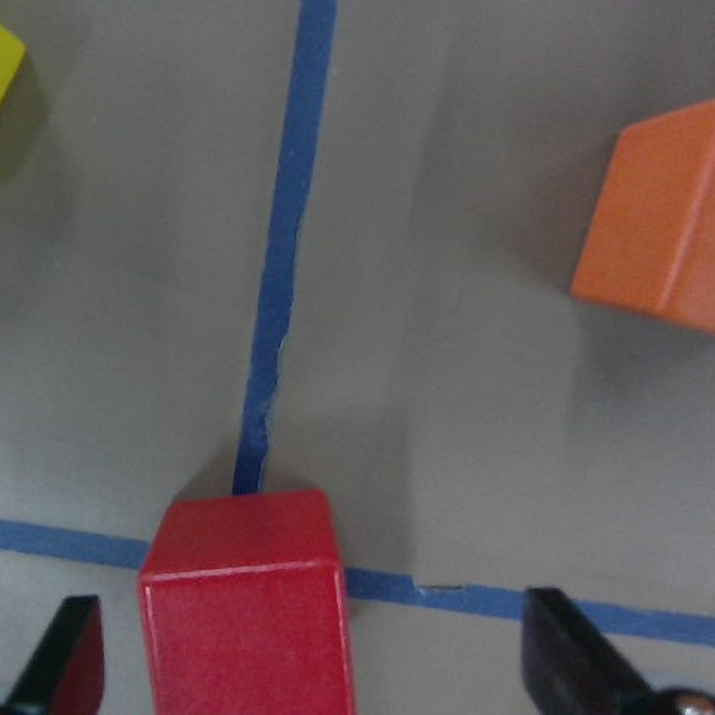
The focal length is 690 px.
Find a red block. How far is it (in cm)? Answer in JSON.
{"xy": [242, 584], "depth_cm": 16.4}
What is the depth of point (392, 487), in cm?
20.9
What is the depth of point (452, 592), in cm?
21.4
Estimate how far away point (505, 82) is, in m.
0.19
